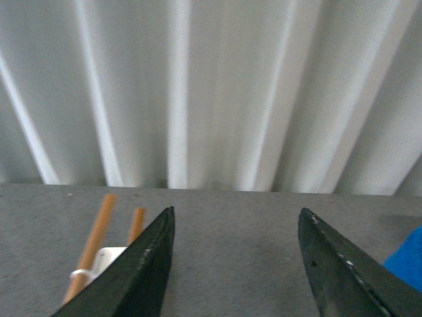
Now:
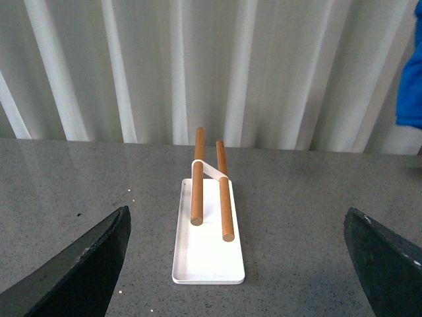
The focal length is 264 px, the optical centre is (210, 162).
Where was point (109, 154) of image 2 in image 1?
[18, 203]
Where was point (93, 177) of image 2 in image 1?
out of view
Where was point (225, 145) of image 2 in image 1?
[170, 187]
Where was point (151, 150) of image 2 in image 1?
[75, 195]
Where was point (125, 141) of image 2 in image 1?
[46, 182]
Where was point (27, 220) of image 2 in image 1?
out of view
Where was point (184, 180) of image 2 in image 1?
[102, 248]
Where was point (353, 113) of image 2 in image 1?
[320, 154]
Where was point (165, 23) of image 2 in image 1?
[74, 43]
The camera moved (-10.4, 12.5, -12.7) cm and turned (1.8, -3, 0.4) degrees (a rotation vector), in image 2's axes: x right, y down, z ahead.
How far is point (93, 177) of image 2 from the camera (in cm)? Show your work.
Same point in image 1: out of view, so can't triangulate
Depth ~ 58.9 cm
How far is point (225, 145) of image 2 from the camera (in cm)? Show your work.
Same point in image 1: (170, 187)
Lens distortion: small
With the camera's turn undone = (170, 187) rotated by (-1.8, 3, -0.4) degrees = (184, 195)
Disparity in y = 195 - 145 = 50 px
Pixels from centre = 195 - 162 = 33 px
Depth = (focal length * move down - pixels from centre * move ahead) / disparity = (264 * 12.5 - 33 * (-12.7)) / 50 = (3300 - (-419.1)) / 50 = 3719.1 / 50 = 74.4 cm
